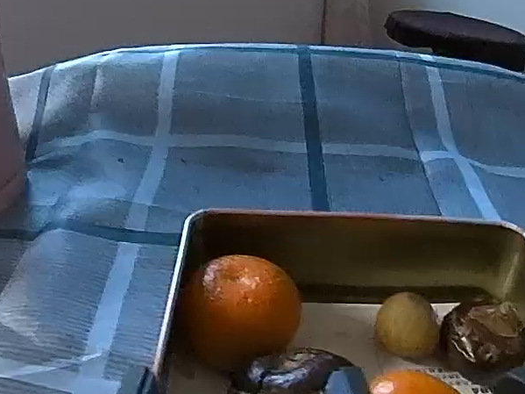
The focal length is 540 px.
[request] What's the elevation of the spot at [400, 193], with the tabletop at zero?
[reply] 0.0 cm
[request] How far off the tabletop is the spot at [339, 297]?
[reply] 0.0 cm
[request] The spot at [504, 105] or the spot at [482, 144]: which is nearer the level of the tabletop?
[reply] The spot at [482, 144]
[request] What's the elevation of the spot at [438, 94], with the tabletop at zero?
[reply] 4.0 cm
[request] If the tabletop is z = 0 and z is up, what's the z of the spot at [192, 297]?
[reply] 3.1 cm
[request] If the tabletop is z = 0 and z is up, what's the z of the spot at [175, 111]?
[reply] 2.6 cm
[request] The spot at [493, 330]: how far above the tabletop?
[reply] 2.1 cm
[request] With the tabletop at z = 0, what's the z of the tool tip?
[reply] 5.5 cm
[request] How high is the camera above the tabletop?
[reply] 15.6 cm
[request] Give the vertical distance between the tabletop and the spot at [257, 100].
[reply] 3.2 cm
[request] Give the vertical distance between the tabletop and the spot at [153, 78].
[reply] 4.3 cm
